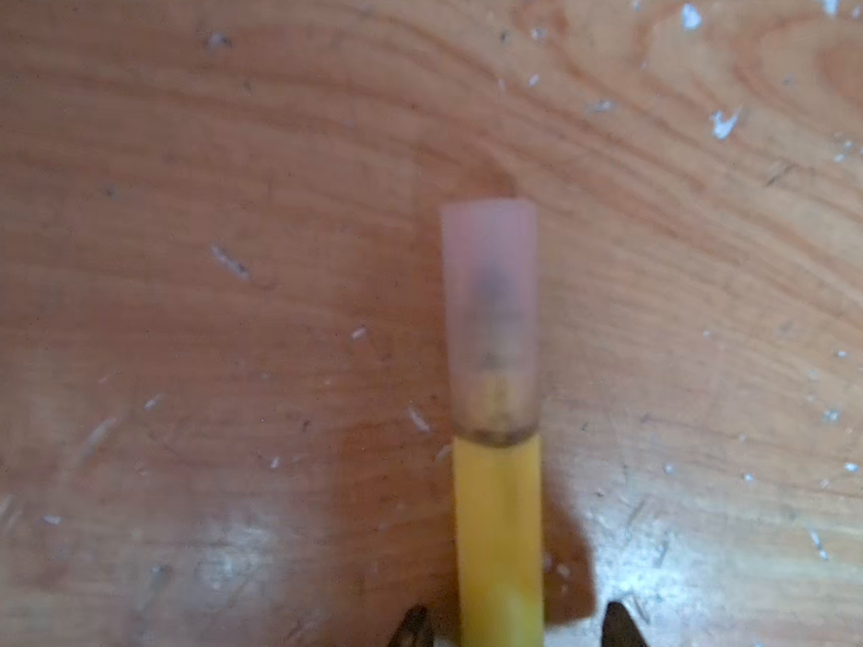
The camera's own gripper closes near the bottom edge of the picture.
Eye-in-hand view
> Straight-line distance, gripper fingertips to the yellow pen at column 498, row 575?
about 0.017 metres
